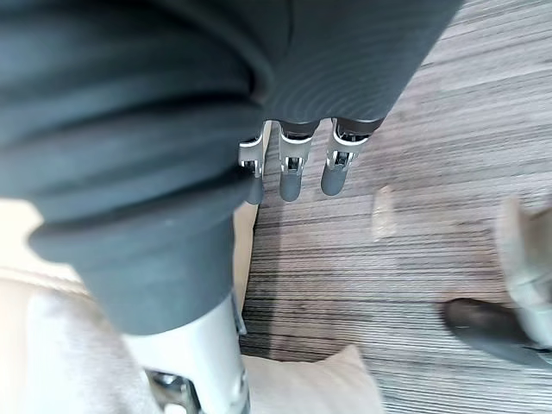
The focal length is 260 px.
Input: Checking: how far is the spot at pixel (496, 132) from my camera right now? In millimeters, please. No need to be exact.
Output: It's 457 millimetres away.
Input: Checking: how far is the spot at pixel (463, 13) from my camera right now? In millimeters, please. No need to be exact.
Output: It's 590 millimetres away.
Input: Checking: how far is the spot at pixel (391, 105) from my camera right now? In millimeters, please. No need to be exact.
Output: It's 91 millimetres away.
